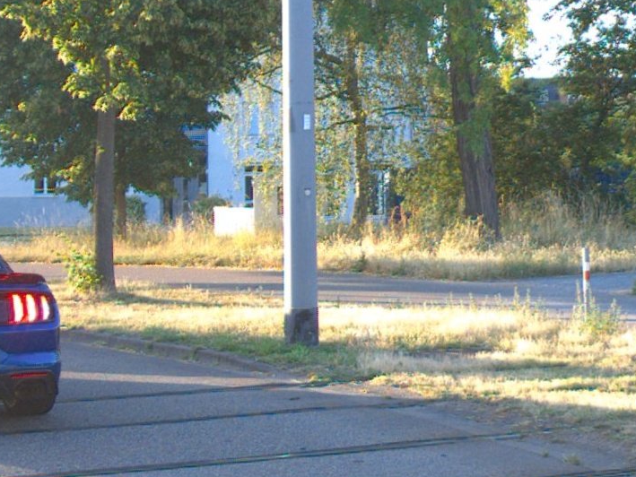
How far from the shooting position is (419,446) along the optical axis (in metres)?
9.23

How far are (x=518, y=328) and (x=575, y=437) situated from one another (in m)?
6.47

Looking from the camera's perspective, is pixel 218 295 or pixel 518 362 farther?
pixel 218 295

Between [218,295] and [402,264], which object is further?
[402,264]

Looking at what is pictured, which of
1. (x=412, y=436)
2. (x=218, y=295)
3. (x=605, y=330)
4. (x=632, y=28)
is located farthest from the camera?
(x=632, y=28)

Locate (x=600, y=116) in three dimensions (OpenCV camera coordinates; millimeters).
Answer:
(7392, -3050, 37404)

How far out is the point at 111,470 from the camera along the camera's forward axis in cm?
855

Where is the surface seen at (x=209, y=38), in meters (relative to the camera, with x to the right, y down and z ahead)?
(-1.44, -2.56, 19.51)

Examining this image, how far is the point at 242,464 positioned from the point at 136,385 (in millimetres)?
3890

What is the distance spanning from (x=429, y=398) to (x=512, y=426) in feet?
5.29

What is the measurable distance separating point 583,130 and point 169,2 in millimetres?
20980

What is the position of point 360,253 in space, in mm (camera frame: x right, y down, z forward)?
(813, 271, 27819)

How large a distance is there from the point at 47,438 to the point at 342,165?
95.3 feet

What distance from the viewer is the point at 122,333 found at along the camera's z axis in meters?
16.1

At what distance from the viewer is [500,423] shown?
988cm

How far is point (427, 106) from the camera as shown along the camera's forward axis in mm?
37018

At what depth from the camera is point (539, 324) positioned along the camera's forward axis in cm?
1569

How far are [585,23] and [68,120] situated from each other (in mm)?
12277

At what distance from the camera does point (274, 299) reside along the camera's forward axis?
2111 cm

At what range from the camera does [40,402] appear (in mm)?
9978

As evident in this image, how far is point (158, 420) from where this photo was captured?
10462mm

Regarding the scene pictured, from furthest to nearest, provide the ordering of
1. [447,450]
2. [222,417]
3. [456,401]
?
[456,401]
[222,417]
[447,450]

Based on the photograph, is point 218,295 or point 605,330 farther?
point 218,295
